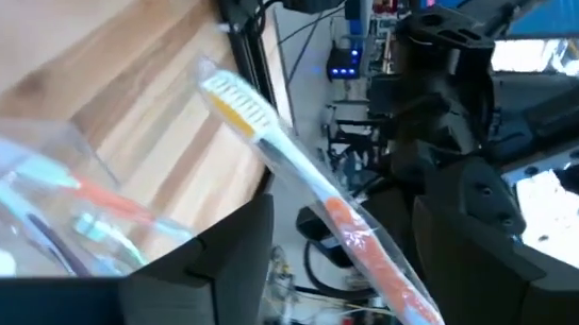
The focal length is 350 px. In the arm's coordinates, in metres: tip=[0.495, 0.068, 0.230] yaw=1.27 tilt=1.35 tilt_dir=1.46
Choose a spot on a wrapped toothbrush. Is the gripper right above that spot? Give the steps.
Wrapped toothbrush: at (301, 186)
Going straight down, the gripper lands: left of the image
Gap right in the image ~ 0.019 m
Gap up in the image ~ 0.001 m
Image right, in the arm's axes = (cos(yaw), sin(yaw)) = (cos(1.27), sin(1.27)) = (0.296, 0.955)
Image up, in the arm's axes = (-sin(yaw), cos(yaw)) = (-0.955, 0.296)
Move = gap right * image right + gap up * image up = 0.019 * (0.296, 0.955) + 0.001 * (-0.955, 0.296) = (0.005, 0.018) m
Target = tip + move = (0.495, 0.068) + (0.005, 0.018) = (0.500, 0.086) m
Distance to move = sqrt(0.005**2 + 0.018**2) = 0.019 m
Lined up (within 0.02 m)? 0.019 < 0.02, so yes
